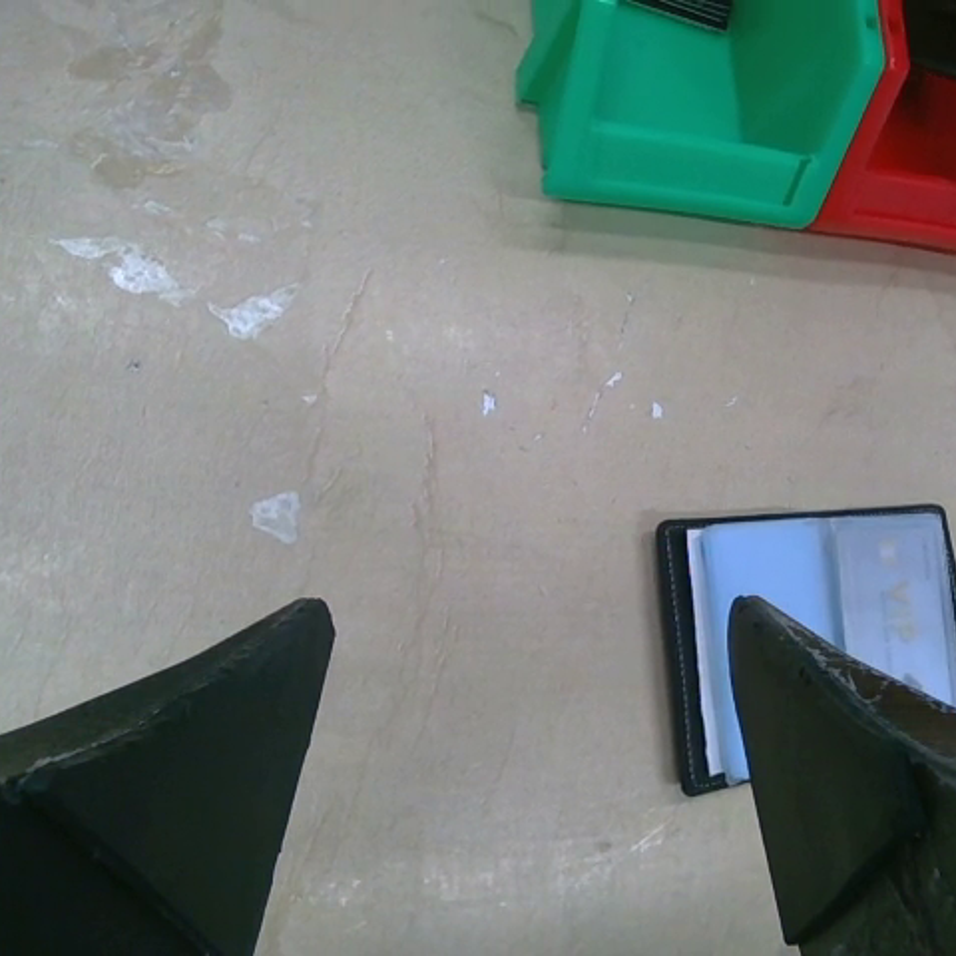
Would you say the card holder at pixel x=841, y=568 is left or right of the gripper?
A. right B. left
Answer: A. right
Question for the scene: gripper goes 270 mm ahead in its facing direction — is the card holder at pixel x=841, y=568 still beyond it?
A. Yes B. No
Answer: B. No
